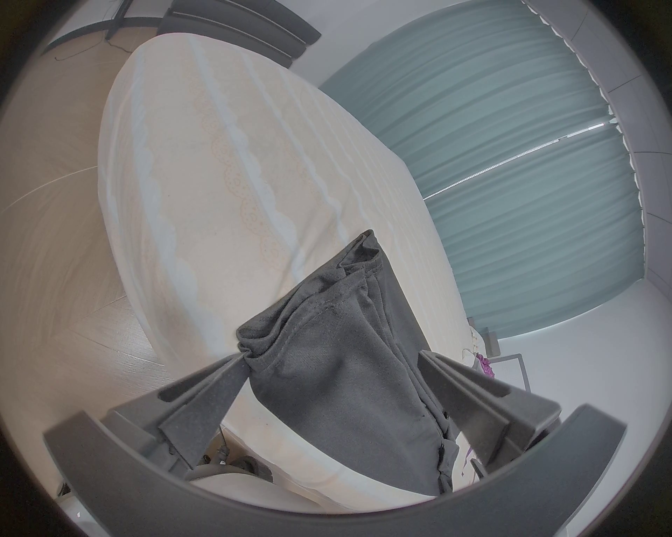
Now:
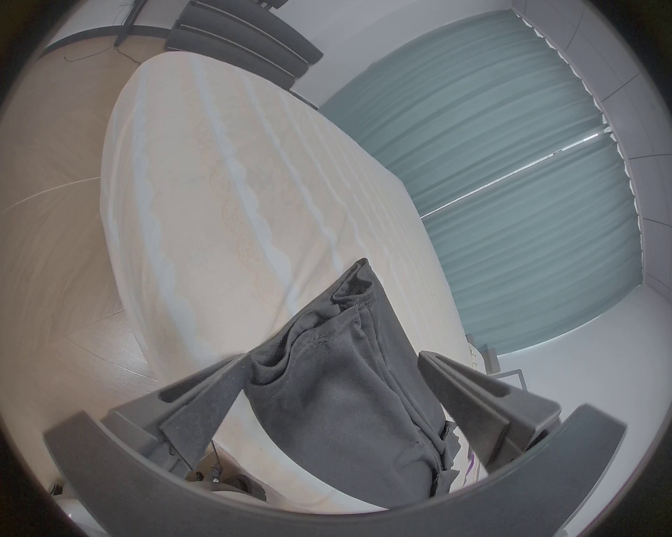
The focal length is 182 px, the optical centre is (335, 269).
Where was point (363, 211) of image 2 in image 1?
[366, 186]
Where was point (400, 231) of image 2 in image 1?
[403, 209]
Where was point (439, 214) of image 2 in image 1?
[441, 196]
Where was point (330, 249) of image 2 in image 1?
[335, 218]
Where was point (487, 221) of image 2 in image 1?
[490, 204]
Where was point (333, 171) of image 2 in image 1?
[335, 145]
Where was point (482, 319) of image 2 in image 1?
[483, 302]
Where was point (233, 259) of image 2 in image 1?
[236, 222]
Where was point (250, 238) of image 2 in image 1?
[254, 202]
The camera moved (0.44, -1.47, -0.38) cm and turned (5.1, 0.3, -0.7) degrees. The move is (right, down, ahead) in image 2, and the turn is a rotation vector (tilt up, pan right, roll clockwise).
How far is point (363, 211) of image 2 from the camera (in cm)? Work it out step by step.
Match in image 1: (366, 186)
Lens distortion: small
Without the rotation = (366, 186) rotated by (-5.1, -0.3, 0.7) degrees = (365, 205)
Shift in y = 205 - 211 = -6 px, too small to triangulate
Depth ≈ 32.4 cm
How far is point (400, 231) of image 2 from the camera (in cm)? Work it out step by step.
Match in image 1: (403, 209)
Lens distortion: small
Without the rotation = (403, 209) rotated by (-5.1, -0.3, 0.7) degrees = (401, 227)
Shift in y = 227 - 231 = -4 px, too small to triangulate
Depth ≈ 50.9 cm
